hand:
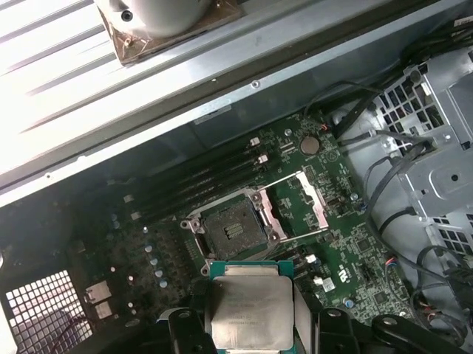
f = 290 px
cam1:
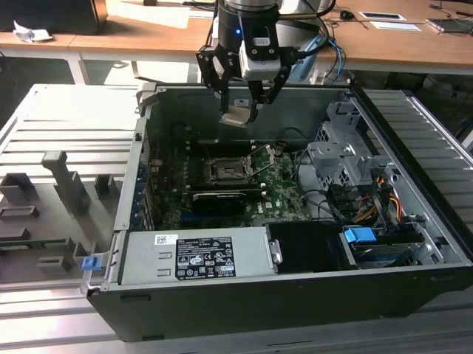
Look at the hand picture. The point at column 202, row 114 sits 7 inches from the camera.
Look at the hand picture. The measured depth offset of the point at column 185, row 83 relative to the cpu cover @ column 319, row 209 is 3 inches.
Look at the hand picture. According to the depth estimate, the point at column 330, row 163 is 13 inches from the camera.
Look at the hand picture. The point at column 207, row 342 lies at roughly 4 inches from the camera.
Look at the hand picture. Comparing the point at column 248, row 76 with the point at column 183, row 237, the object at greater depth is the point at column 183, row 237.
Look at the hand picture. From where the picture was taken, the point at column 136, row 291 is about 12 inches away.
